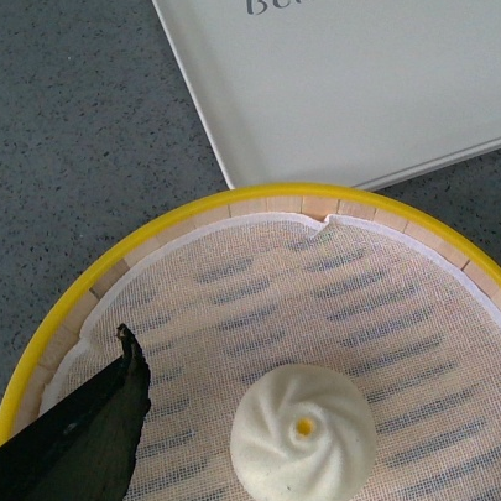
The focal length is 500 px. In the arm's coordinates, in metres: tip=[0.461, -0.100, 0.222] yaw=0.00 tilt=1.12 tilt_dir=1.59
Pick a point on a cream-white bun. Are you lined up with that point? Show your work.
Cream-white bun: at (303, 438)
Going straight down, the gripper lands at: (328, 462)
Error right in the image: about -0.009 m
Error up in the image: about 0.008 m
Image right, in the arm's axes = (cos(yaw), sin(yaw)) = (cos(0.00), sin(0.00)) = (1.000, 0.000)
Image up, in the arm's axes = (-sin(yaw), cos(yaw)) = (0.000, 1.000)
Move = error right * image right + error up * image up = -0.009 * (1.000, 0.000) + 0.008 * (0.000, 1.000) = (-0.009, 0.008) m
Target = tip + move = (0.461, -0.100) + (-0.009, 0.008) = (0.452, -0.092) m
Distance to move = sqrt((-0.009)^2 + 0.008^2) = 0.012 m
Lined up (within 0.02 m)? 0.012 < 0.02, so yes
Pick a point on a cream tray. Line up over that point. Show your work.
Cream tray: at (405, 58)
Going straight down, the gripper lands at: (328, 462)
Error right in the image: about 0.060 m
Error up in the image: about 0.284 m
Image right, in the arm's axes = (cos(yaw), sin(yaw)) = (cos(0.00), sin(0.00)) = (1.000, 0.000)
Image up, in the arm's axes = (-sin(yaw), cos(yaw)) = (0.000, 1.000)
Move = error right * image right + error up * image up = 0.060 * (1.000, 0.000) + 0.284 * (0.000, 1.000) = (0.060, 0.284) m
Target = tip + move = (0.461, -0.100) + (0.060, 0.284) = (0.521, 0.184) m
Distance to move = sqrt(0.060^2 + 0.284^2) = 0.290 m
Already lined up (within 0.02 m)? 0.290 >= 0.02, so no
